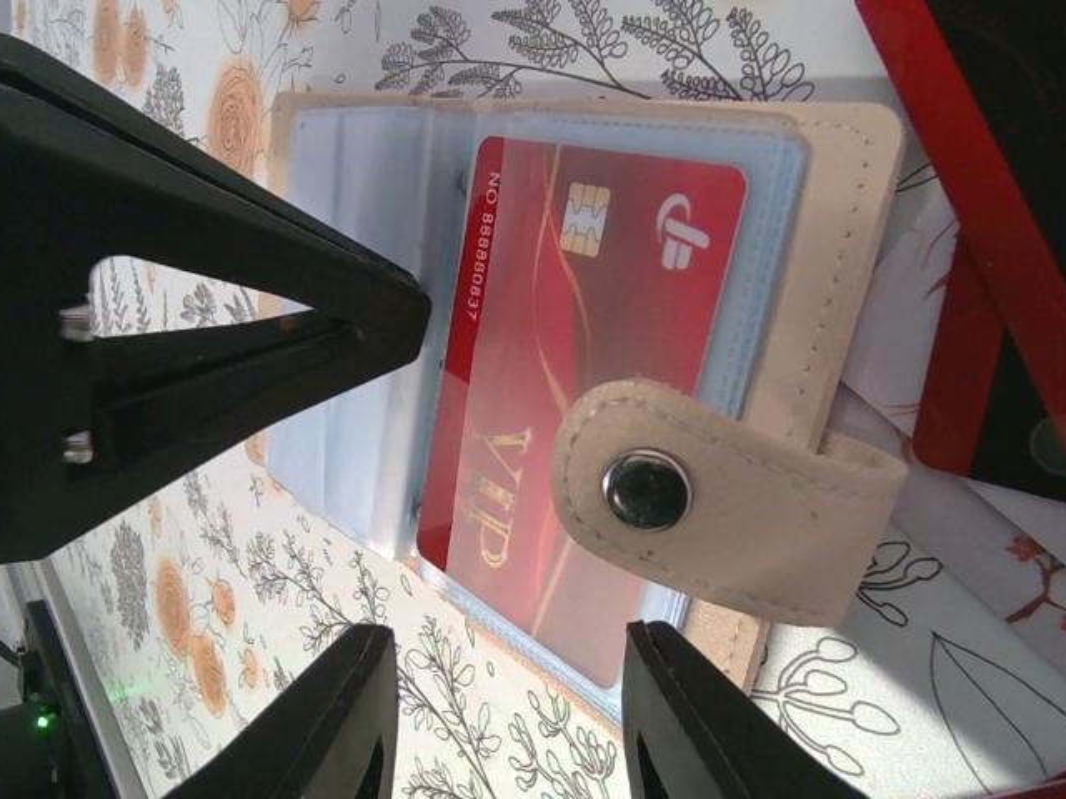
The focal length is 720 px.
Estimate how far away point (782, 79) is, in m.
0.100
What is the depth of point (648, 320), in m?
0.108
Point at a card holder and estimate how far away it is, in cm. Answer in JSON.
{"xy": [370, 153], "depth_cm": 14.9}
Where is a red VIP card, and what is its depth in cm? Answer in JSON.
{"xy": [602, 225], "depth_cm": 11.3}
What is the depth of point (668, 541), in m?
0.078
